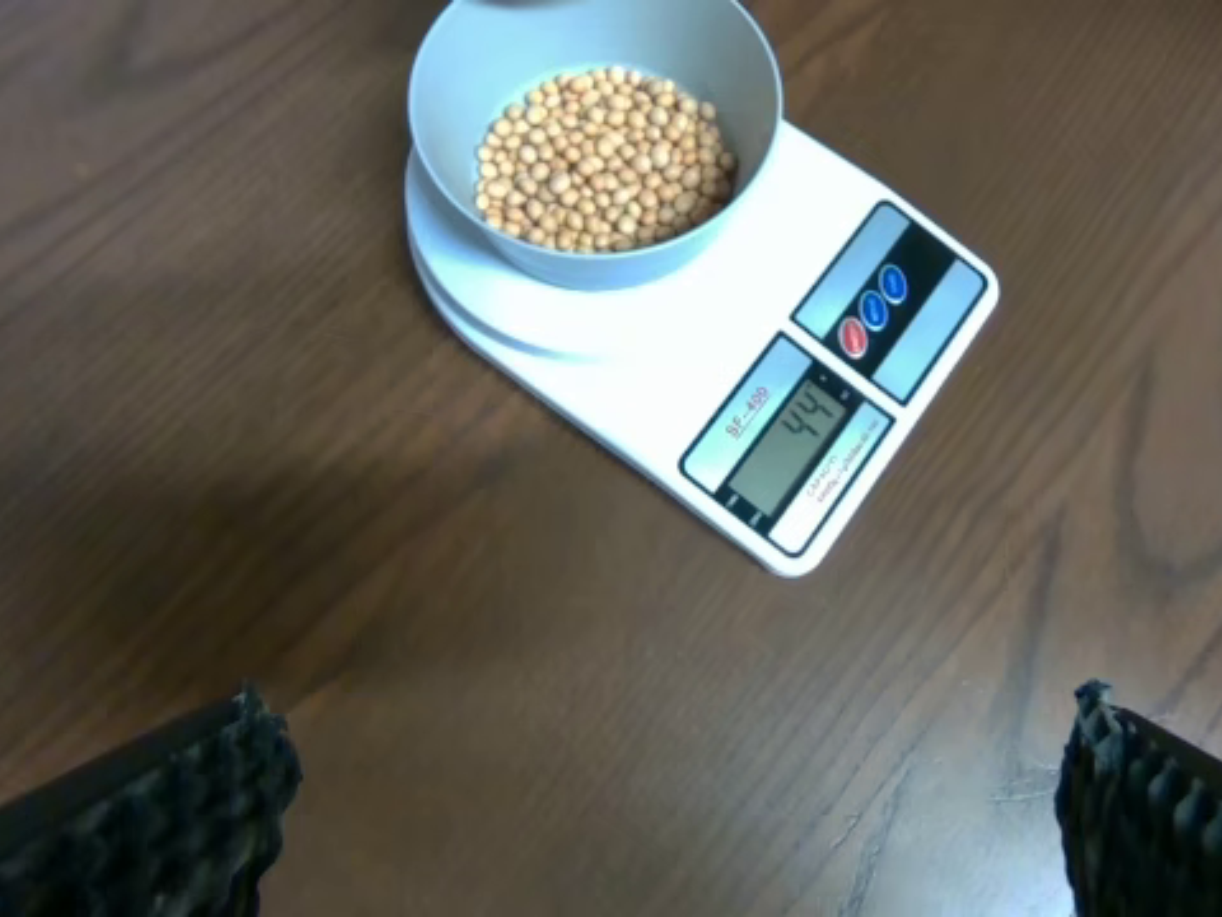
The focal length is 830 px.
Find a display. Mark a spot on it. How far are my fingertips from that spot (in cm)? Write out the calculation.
Where the fingertips would meet: pixel (673, 752), depth ≈ 9.5 cm
Display: pixel (810, 419), depth ≈ 30.8 cm
Ahead = object depth - fingertip depth = 30.8 - 9.5 = 21.3 cm
Right of the fingertips ≈ 4.9 cm
Down from the fingertips ≈ -4.9 cm
Distance = √(ahead² + right² + down²) = √(21.3² + 4.9² + (-4.9)²) = 22.4 cm
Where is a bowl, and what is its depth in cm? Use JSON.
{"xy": [505, 42], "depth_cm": 29.3}
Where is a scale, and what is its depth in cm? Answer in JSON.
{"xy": [747, 373], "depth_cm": 30.8}
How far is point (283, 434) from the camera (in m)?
0.32
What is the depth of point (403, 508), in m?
0.31
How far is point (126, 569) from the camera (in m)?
0.30
